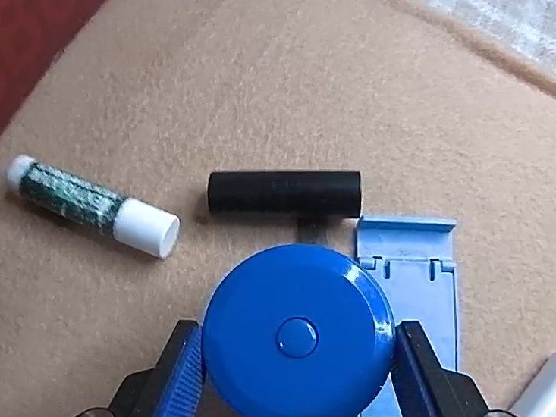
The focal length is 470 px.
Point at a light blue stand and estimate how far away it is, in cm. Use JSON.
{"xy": [413, 292], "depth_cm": 15.7}
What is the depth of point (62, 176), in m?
0.154
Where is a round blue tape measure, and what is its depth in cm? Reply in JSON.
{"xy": [299, 337], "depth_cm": 10.9}
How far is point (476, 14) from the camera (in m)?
0.218
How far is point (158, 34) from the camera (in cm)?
19.7
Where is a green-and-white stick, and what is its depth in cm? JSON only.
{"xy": [90, 205], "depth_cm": 15.0}
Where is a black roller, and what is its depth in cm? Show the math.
Position in the image: (284, 193)
Edges: (207, 194), (361, 194)
Size in the image = 361 - 207 = 154 px
True size: about 5.2 cm
Depth = focal length * true size / size in the image = 470 * 5.2 / 154 = 15.9 cm
